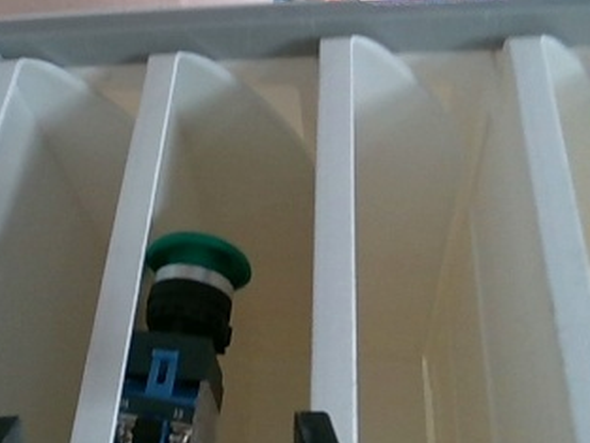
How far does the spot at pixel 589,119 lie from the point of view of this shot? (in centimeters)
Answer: Roughly 29.8 cm
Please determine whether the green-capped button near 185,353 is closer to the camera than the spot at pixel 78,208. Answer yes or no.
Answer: Yes
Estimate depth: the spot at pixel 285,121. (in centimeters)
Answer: Roughly 30.0 cm
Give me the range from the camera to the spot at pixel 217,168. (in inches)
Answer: Roughly 12.3 in
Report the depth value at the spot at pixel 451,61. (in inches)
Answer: Roughly 11.2 in
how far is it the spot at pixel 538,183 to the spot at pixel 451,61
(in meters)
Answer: Roughly 0.070 m
